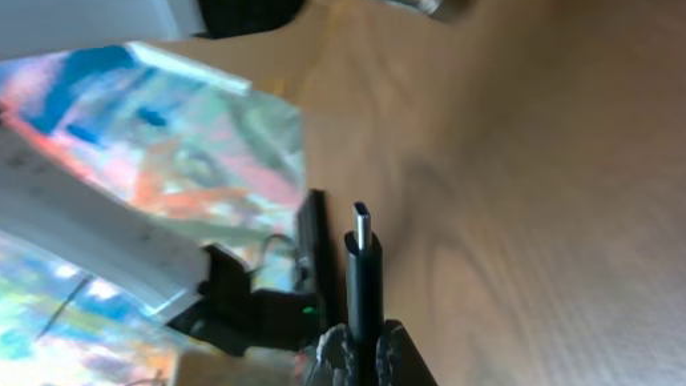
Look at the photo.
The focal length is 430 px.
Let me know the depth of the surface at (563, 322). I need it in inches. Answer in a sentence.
The surface at (563, 322) sits 8.9 in from the camera.
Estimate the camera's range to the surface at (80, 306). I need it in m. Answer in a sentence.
From the lens, the surface at (80, 306) is about 1.332 m away.
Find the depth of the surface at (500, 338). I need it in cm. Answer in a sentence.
The z-distance from the camera to the surface at (500, 338) is 26.2 cm.
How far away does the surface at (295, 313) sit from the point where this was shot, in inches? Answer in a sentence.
Looking through the camera, the surface at (295, 313) is about 17.9 in away.
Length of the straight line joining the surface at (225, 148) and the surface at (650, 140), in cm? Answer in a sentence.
The surface at (225, 148) and the surface at (650, 140) sit about 89.6 cm from each other.
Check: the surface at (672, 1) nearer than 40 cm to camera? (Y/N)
Y
